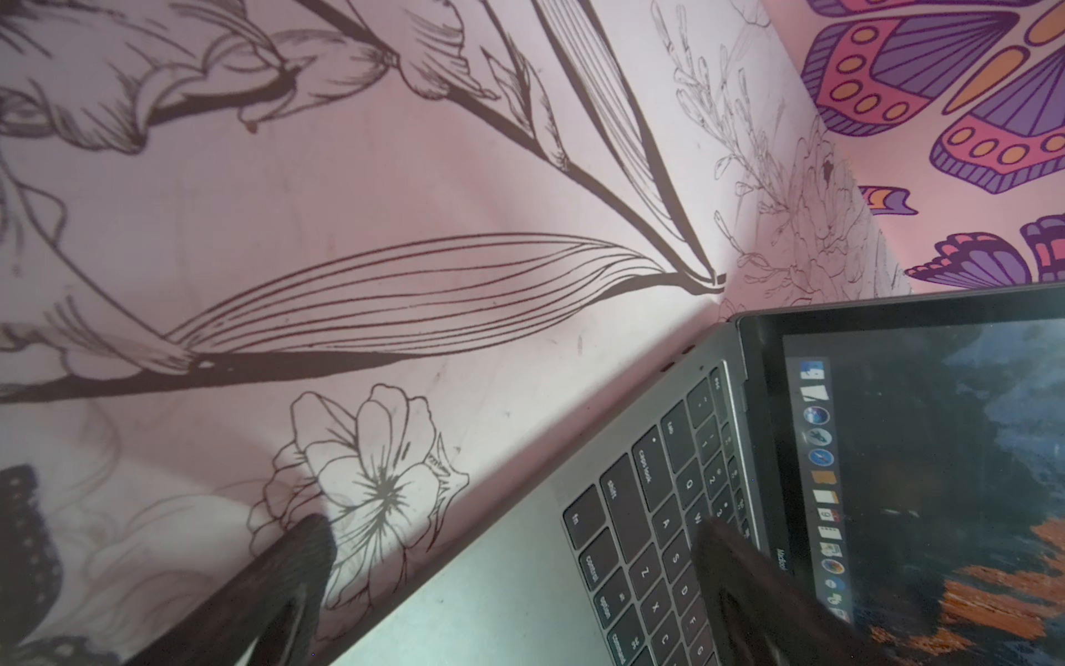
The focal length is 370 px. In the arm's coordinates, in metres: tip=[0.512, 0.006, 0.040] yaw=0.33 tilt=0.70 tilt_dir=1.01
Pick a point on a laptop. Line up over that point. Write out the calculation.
Laptop: pixel (856, 428)
Going straight down, the gripper lands at: (469, 494)
Offset right in the image ~ 0.165 m
Offset up in the image ~ 0.004 m
Image right, in the arm's axes = (cos(yaw), sin(yaw)) = (cos(0.33), sin(0.33)) = (0.946, 0.324)
Image up, in the arm's axes = (-sin(yaw), cos(yaw)) = (-0.324, 0.946)
Move = offset right * image right + offset up * image up = 0.165 * (0.946, 0.324) + 0.004 * (-0.324, 0.946) = (0.155, 0.057) m
Target = tip + move = (0.512, 0.006) + (0.155, 0.057) = (0.667, 0.063) m
Length of the move = sqrt(0.155**2 + 0.057**2) = 0.165 m
Already lined up (within 0.02 m)? 0.165 >= 0.02, so no
